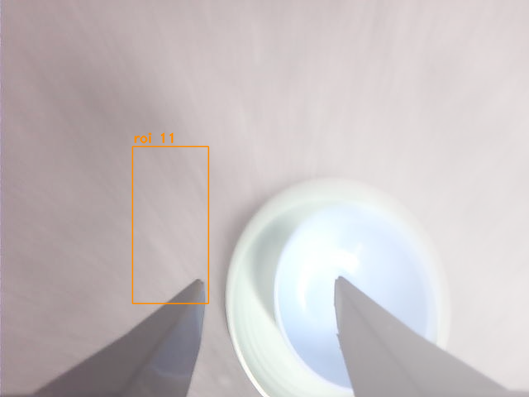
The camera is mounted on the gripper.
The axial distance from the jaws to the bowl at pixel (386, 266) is 0.21 m.
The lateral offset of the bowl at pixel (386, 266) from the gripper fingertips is 0.11 m right.
